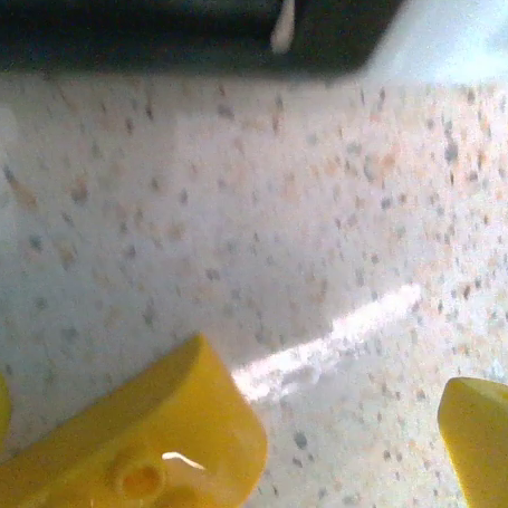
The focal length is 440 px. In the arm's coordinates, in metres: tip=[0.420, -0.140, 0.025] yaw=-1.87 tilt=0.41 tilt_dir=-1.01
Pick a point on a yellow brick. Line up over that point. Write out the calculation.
Yellow brick: at (140, 453)
Where the gripper would land: (221, 396)
Offset right in the image ≈ -0.018 m
Offset up in the image ≈ -0.005 m
Image right, in the arm's axes = (cos(yaw), sin(yaw)) = (cos(-1.87), sin(-1.87)) = (-0.295, -0.956)
Image up, in the arm's axes = (-sin(yaw), cos(yaw)) = (0.956, -0.295)
Move = offset right × image right + offset up × image up = -0.018 × (-0.295, -0.956) + (-0.005) × (0.956, -0.295) = (0.001, 0.019) m
Goal = tip + move = (0.420, -0.140) + (0.001, 0.019) = (0.421, -0.121) m
Length of the move = √(0.001² + 0.019²) = 0.019 m
Already lined up (within 0.02 m)? 0.019 < 0.02, so yes
